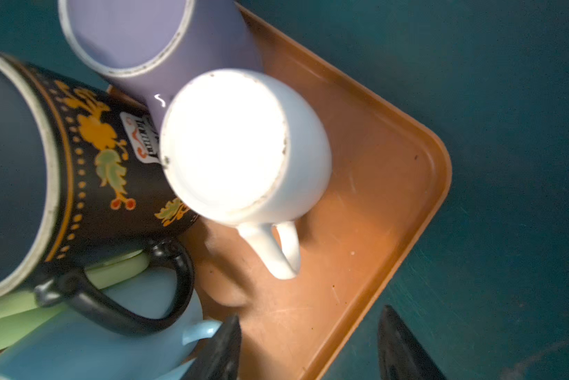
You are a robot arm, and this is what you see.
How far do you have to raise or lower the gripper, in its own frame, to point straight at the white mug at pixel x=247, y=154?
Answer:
2.4 inches up
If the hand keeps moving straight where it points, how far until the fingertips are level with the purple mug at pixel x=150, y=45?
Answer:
approximately 2.6 inches
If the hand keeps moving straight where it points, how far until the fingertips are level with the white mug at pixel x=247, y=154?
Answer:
approximately 0.8 inches
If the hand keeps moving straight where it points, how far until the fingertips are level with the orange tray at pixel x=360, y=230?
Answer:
approximately 3.6 inches
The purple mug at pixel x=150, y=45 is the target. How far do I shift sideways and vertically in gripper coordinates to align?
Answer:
2.8 inches to the left and 3.8 inches up
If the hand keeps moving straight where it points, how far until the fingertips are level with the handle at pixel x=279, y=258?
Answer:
approximately 1.4 inches
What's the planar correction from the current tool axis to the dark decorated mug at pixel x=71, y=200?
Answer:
3.7 inches to the left and 1.7 inches up
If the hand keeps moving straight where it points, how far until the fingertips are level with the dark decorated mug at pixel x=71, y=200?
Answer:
approximately 0.8 inches
